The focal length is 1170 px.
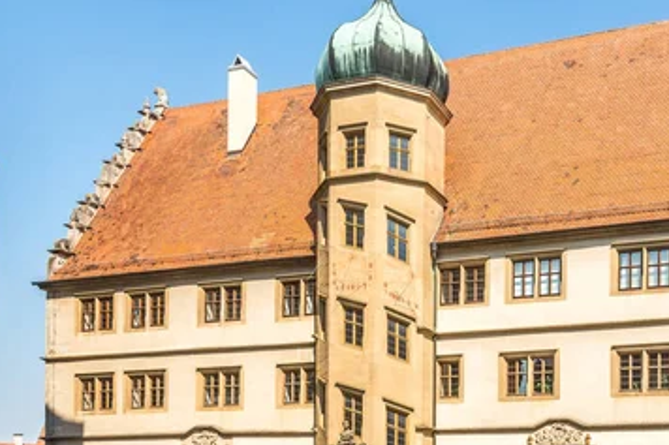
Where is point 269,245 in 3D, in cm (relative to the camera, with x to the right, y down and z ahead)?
(-204, 72, 3742)

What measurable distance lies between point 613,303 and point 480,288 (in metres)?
4.22

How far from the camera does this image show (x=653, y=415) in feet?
103

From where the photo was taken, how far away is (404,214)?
34437 millimetres

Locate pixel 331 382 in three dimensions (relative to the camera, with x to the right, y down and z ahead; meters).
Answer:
(-0.08, 4.48, 32.84)

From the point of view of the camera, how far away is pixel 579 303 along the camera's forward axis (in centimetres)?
3276

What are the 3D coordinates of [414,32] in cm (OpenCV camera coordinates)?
(239, -565, 3526)

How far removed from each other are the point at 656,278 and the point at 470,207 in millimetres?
6402

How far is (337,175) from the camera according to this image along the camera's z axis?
113 ft

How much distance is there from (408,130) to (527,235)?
4696 mm

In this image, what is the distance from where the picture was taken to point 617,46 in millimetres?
38617

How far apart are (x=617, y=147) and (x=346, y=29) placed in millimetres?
8789

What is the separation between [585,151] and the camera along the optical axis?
35.2 meters

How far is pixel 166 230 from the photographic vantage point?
133 ft

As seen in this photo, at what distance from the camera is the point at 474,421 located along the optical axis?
3394 cm

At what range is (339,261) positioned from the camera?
33599mm

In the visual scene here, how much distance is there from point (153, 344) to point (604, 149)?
626 inches

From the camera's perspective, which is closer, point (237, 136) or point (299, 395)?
point (299, 395)

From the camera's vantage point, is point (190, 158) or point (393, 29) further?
point (190, 158)

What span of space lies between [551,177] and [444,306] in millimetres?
5048
